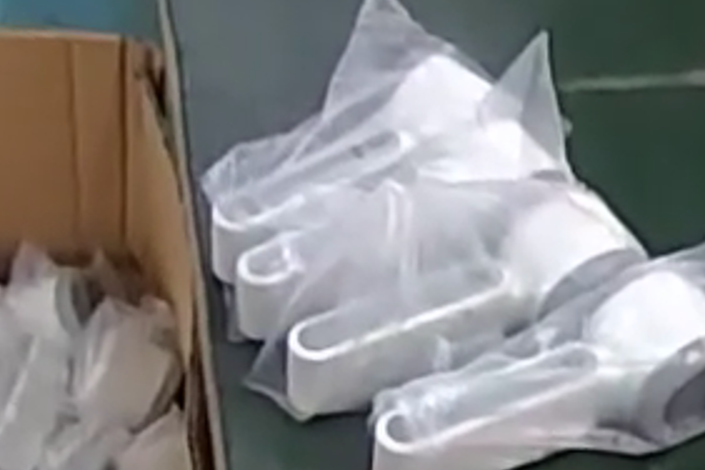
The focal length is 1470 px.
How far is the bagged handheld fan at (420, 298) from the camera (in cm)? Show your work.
Edge pixels: (247, 383), (591, 192)
True size ~ 17.0 cm
Apparent size = sqrt((591 - 247)**2 + (383 - 192)**2) = 393 px
Depth = focal length * true size / apparent size = 1470 * 17.0 / 393 = 63.6 cm
